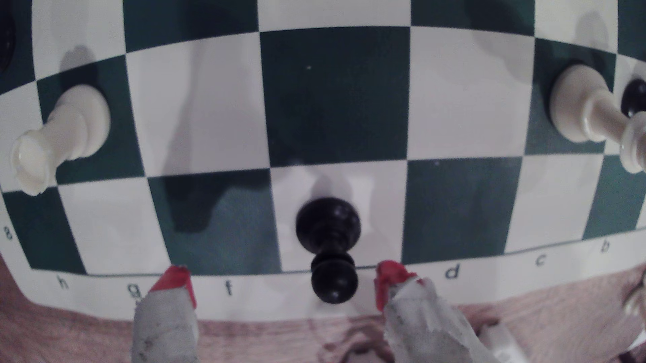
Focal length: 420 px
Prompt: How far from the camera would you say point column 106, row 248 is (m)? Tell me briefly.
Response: I'd estimate 0.118 meters.

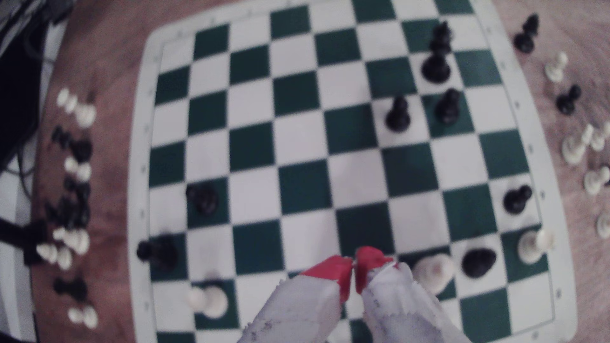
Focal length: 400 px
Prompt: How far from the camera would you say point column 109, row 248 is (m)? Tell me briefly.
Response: I'd estimate 0.280 meters.

